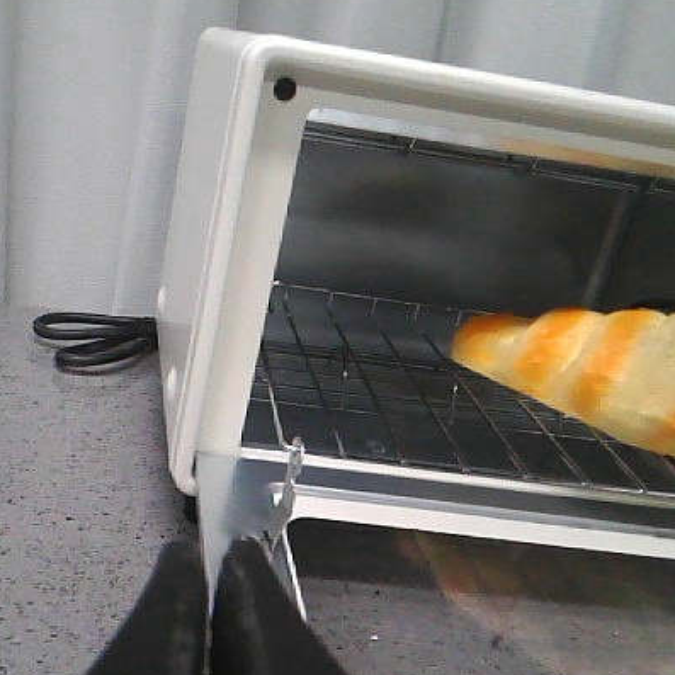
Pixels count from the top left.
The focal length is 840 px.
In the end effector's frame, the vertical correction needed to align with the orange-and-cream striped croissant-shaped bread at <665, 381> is 5.0 centimetres down.
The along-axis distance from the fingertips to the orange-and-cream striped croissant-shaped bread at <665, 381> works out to 20.5 centimetres.
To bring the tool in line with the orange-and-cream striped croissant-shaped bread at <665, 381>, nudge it right.
